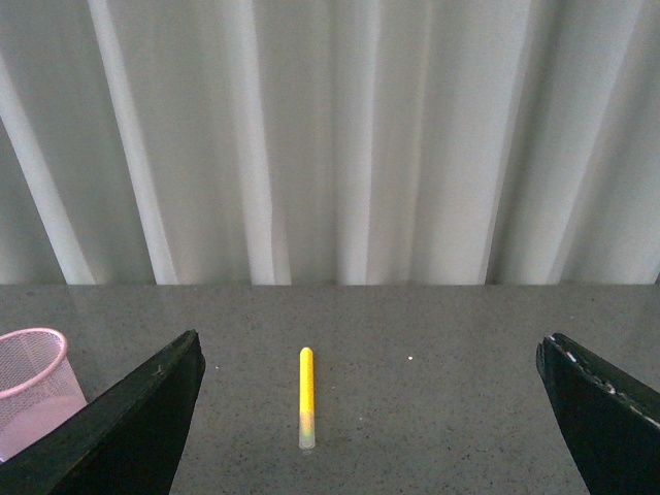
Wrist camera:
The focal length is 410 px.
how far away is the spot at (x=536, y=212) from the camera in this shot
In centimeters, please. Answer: The camera is 61.1 centimeters from the spot at (x=536, y=212).
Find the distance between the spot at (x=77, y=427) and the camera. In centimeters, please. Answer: It's roughly 6.7 centimeters from the lens.
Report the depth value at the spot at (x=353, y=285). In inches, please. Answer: Approximately 25.8 inches.
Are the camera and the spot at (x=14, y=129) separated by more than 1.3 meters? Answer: No.
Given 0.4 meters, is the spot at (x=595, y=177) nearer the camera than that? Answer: No.
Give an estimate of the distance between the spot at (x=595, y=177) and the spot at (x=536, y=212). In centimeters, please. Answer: About 8.7 centimeters apart.
